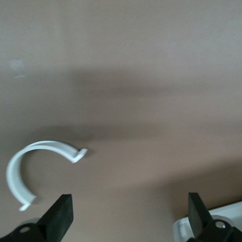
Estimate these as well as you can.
range to the white curved clip @ column 14, row 173 from gripper tips:
34.8 cm
